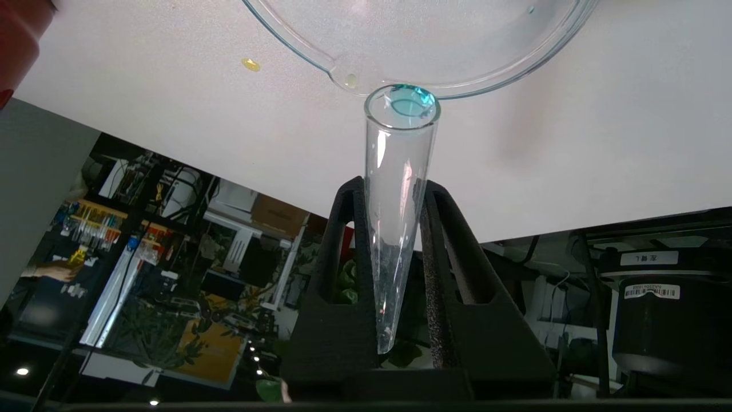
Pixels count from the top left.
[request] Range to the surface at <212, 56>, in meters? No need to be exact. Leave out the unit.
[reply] 0.21
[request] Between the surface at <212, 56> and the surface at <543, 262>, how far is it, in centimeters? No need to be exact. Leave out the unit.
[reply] 276
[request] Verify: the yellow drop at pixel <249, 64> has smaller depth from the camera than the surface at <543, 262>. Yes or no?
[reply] yes
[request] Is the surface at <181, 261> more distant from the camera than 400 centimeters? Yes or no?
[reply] no
